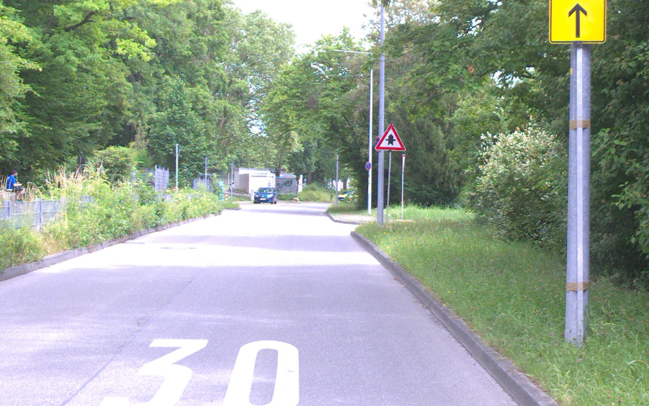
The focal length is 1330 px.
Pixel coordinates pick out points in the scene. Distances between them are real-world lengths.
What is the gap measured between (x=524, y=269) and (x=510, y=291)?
2958 millimetres

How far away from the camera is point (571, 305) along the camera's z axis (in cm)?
1189

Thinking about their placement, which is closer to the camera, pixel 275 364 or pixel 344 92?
pixel 275 364

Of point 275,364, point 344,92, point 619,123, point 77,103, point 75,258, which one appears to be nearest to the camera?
point 275,364

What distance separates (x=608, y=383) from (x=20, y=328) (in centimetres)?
667

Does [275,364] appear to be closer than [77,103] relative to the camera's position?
Yes

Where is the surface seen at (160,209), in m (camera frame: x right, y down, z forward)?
(-4.47, 0.17, 36.32)

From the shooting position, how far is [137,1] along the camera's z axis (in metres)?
52.1

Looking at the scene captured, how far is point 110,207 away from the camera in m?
28.3

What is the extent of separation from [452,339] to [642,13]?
3.78 meters

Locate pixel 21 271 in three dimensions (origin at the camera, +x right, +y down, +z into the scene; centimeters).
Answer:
(-425, 95, 1866)

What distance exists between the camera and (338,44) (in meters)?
78.6

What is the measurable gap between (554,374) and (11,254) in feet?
37.6

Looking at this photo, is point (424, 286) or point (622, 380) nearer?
point (622, 380)

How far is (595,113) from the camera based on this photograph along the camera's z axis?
47.7 feet

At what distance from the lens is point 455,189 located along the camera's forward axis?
69889 mm

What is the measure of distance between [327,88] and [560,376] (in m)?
70.8

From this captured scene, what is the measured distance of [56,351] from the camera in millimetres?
11315

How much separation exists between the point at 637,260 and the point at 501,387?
5961 millimetres

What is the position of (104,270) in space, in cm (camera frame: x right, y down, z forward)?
(-338, 103, 2038)

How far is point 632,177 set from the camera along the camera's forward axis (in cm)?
1376

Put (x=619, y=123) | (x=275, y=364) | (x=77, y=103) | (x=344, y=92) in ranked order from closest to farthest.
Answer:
(x=275, y=364)
(x=619, y=123)
(x=77, y=103)
(x=344, y=92)

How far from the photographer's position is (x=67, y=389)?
939cm
